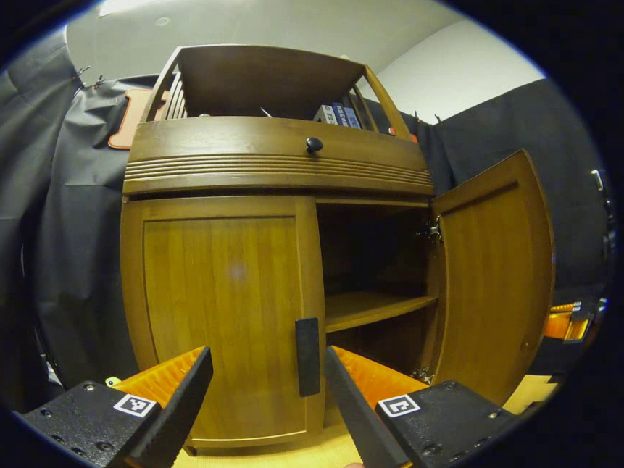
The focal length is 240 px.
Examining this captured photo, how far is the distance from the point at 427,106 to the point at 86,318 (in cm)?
198.3

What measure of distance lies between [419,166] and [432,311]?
1.094 ft

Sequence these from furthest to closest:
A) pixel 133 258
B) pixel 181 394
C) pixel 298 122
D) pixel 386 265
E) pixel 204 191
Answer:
pixel 386 265 > pixel 298 122 > pixel 204 191 > pixel 133 258 > pixel 181 394

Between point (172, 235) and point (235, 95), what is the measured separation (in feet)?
2.208

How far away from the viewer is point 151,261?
0.733ft

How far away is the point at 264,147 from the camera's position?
0.985 feet

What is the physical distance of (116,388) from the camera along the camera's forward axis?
0.173ft

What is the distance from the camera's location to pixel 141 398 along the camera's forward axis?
51mm

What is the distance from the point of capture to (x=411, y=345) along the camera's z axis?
1.529 ft

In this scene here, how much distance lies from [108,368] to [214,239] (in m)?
0.619

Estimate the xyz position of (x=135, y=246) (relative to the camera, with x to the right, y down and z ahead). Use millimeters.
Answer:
(-207, 15, 216)

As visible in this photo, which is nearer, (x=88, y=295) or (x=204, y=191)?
(x=204, y=191)

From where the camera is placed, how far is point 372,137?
386 millimetres

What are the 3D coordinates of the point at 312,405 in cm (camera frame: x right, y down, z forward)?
(1.6, 29.8, 26.6)

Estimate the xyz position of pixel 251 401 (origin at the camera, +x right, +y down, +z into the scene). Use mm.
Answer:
(-72, 268, 236)

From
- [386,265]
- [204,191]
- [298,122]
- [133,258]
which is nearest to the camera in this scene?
[133,258]

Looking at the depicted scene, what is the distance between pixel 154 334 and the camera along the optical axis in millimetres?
206

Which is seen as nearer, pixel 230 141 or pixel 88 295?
pixel 230 141

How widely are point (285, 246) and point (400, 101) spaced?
169.8 centimetres

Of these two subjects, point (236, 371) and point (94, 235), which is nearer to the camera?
point (236, 371)

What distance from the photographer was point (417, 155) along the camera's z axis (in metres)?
0.422

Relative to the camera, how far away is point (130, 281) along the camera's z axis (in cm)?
20.4

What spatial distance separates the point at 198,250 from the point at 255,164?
0.146 metres
